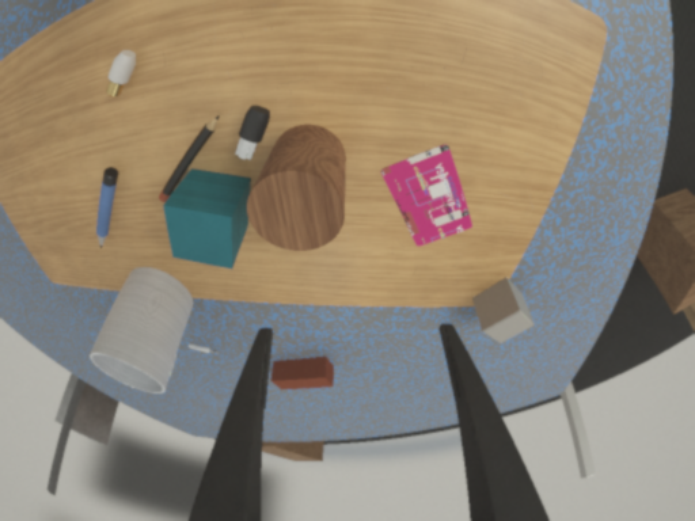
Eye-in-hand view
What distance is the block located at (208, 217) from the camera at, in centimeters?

around 18.3 centimeters

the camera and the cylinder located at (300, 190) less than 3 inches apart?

no

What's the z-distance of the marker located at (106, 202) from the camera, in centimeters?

around 21.2 centimeters

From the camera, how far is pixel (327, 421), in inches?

around 27.0 inches

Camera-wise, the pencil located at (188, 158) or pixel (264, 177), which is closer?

pixel (264, 177)

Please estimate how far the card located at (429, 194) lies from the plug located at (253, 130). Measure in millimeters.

around 139 millimeters

